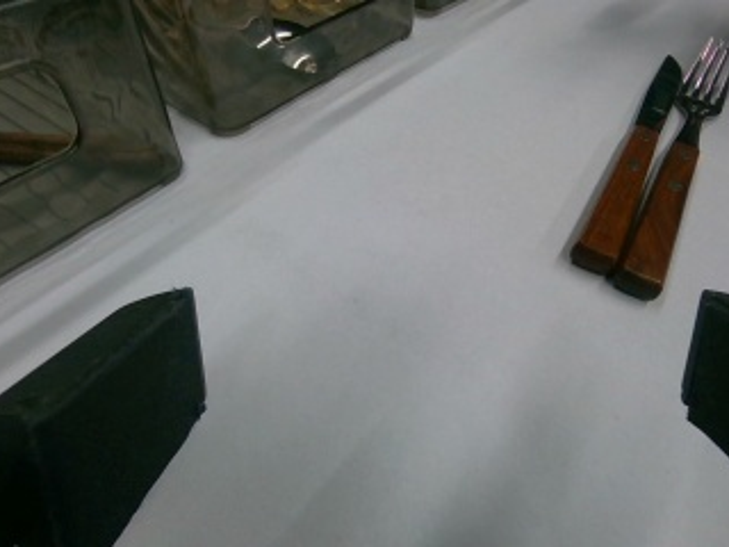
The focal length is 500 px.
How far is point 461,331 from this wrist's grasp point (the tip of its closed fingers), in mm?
54

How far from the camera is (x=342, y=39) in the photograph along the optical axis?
0.827 feet

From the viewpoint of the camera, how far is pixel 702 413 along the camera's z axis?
0.078m

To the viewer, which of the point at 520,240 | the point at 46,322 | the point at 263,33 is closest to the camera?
the point at 46,322

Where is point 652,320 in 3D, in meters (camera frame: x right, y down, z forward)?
(0.101, 0.016, 0.166)

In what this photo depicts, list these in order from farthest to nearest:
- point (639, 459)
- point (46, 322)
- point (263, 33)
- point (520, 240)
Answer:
point (263, 33)
point (520, 240)
point (46, 322)
point (639, 459)

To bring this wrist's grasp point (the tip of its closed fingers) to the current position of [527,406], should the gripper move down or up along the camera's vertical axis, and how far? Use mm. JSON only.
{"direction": "down", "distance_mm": 33}

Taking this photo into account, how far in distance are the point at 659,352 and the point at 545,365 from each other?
0.133ft

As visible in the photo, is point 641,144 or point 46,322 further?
point 641,144

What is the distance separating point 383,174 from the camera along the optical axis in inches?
8.46

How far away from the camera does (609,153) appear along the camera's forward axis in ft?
0.745

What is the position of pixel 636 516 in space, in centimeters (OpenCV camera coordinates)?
(7.2, 6.5, 12.6)

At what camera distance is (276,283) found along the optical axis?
0.577 ft

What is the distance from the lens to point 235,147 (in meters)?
0.225

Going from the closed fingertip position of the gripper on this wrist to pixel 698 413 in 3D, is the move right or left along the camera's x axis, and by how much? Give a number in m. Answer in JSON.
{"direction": "right", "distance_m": 0.039}

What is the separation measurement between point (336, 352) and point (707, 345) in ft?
0.344

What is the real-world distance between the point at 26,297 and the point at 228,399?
0.082 metres

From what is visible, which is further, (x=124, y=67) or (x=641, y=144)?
(x=641, y=144)

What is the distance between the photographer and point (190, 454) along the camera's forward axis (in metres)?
0.138

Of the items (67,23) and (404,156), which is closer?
(67,23)

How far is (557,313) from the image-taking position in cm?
16.8

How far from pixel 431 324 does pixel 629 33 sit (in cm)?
27.6

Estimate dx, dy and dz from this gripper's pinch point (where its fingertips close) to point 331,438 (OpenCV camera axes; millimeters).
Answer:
(-27, 39, 28)

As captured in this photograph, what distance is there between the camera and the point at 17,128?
226 mm

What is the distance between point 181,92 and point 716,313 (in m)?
0.223

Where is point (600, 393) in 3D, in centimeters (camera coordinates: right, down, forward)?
(7.3, 3.7, 14.9)

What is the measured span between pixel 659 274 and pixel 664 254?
1.1 cm
